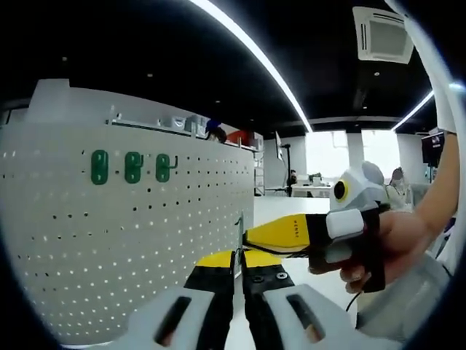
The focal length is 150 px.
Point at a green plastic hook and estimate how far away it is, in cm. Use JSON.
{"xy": [162, 162], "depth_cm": 22.5}
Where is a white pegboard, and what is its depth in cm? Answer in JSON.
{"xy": [112, 237], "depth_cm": 15.0}
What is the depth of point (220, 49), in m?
1.769
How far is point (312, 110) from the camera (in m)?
3.844
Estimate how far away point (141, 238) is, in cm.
18.8
